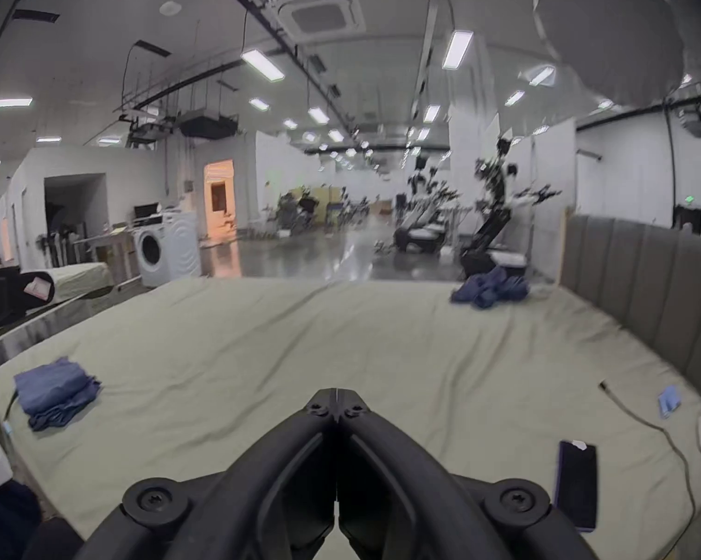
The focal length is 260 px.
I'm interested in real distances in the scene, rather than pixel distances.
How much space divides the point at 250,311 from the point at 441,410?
0.649m

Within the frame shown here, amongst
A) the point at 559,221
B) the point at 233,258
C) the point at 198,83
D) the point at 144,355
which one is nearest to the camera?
the point at 144,355

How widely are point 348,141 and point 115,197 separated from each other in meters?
7.159

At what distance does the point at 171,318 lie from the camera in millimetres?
738

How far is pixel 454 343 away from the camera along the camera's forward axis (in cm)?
61.0

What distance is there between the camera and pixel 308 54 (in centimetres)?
550.1

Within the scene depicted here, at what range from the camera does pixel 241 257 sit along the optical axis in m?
4.236

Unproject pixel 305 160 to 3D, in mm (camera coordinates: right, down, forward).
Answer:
(-1357, -3724, 7583)

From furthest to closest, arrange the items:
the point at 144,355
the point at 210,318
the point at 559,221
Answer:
the point at 559,221, the point at 210,318, the point at 144,355

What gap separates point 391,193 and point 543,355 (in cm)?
756.2

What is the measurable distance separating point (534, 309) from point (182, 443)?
103.5 cm

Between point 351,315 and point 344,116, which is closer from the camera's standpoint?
point 351,315

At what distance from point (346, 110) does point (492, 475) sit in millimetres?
9343

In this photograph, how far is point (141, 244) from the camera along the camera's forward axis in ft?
7.946

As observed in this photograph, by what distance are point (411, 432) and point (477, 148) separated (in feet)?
21.642

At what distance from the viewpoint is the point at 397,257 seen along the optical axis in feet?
12.756

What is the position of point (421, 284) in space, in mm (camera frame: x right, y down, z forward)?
(301, 17, 1098)

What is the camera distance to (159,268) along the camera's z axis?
2460mm

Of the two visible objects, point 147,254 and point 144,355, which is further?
point 147,254

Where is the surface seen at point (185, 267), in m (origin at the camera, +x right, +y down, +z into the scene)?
(-1.943, -0.150, 2.717)

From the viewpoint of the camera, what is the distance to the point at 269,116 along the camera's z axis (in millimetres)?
7278

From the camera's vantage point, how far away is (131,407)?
337 mm
